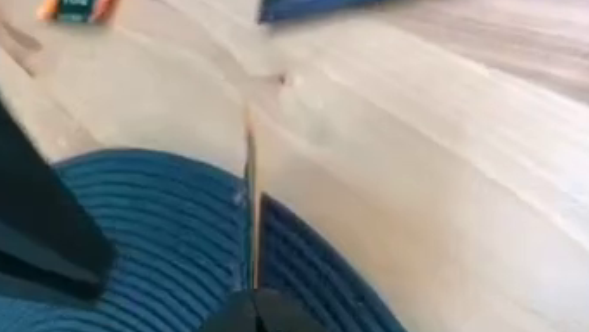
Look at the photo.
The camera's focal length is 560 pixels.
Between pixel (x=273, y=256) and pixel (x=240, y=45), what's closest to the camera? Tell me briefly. Pixel (x=273, y=256) sits closer.
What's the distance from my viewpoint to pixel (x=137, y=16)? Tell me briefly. 25.3 centimeters or so.
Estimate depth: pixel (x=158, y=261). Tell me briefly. That's 20.5 centimeters.
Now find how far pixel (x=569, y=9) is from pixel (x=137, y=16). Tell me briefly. Roughly 17.3 centimeters.
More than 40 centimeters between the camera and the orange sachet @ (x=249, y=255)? nope
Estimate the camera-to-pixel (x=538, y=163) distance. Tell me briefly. 14.6 centimeters, roughly.
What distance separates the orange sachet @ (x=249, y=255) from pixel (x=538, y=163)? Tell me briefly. Best guess: 8.6 centimeters.
